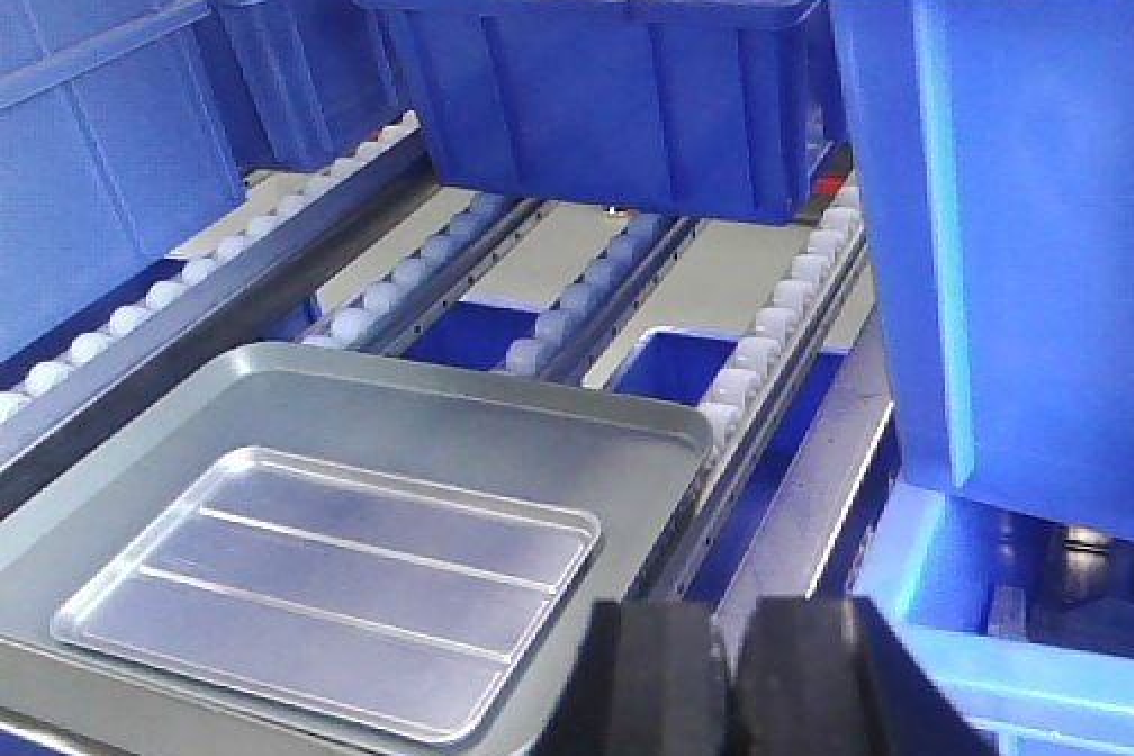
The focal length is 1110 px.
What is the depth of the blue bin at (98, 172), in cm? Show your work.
Physical size ~ 16.3 cm
Opposite edges: (49, 57), (139, 268)
Apparent size = sqrt((139 - 49)**2 + (268 - 57)**2) = 229 px
Depth = focal length * physical size / apparent size = 1110 * 16.3 / 229 = 79.0 cm
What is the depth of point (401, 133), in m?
0.94
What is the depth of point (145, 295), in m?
0.80
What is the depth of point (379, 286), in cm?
81.1
